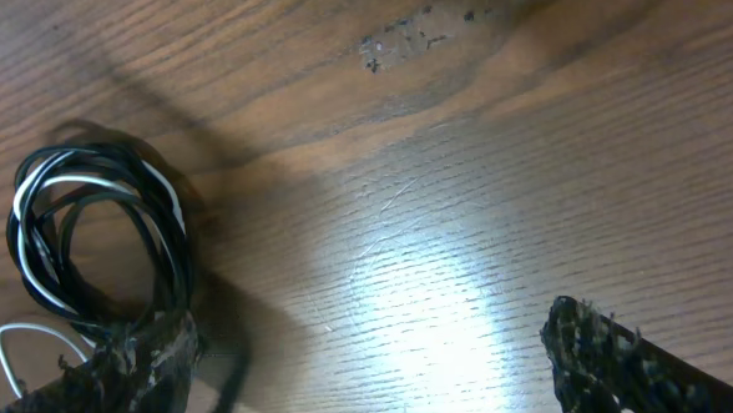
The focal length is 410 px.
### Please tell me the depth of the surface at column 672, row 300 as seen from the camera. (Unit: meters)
Roughly 0.182 metres.

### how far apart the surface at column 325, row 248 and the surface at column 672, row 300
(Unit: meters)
Roughly 0.162 metres.

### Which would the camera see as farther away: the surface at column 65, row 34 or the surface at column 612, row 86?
The surface at column 65, row 34.

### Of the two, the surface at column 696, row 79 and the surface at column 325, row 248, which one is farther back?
The surface at column 325, row 248.

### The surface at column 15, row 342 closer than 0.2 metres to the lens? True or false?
False.

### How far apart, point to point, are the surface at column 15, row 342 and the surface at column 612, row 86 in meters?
Roughly 0.402 metres.

